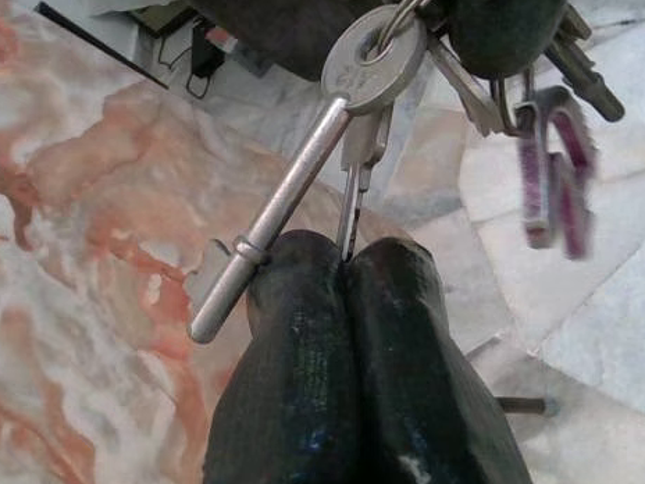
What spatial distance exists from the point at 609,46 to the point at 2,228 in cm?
94.6

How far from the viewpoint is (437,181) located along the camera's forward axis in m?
1.04

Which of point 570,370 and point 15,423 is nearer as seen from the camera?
point 15,423

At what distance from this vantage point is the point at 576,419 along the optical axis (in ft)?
2.58

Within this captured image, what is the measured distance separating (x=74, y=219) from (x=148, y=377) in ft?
0.38

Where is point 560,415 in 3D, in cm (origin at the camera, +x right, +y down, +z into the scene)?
(33.4, 24.5, 80.0)

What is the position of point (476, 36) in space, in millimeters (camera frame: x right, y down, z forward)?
(25, -34, 94)

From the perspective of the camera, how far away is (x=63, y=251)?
13.77 inches

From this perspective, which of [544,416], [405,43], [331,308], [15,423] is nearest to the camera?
[331,308]

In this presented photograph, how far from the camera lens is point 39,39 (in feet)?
1.31

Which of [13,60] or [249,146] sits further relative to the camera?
[249,146]

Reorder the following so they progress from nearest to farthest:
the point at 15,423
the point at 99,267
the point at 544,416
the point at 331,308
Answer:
the point at 331,308 → the point at 15,423 → the point at 99,267 → the point at 544,416

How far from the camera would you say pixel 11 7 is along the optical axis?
39.0 centimetres

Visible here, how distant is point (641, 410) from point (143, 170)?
0.70 metres

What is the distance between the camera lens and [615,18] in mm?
943

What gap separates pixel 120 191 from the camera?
40.3cm

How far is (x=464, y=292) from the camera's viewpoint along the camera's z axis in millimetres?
942

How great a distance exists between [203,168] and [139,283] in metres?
0.13

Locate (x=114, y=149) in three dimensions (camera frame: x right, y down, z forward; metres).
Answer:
(-0.155, -0.068, 0.413)

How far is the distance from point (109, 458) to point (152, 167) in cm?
21.7

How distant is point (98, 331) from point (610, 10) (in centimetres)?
96.9

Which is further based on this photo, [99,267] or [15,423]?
[99,267]

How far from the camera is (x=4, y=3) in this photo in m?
0.39
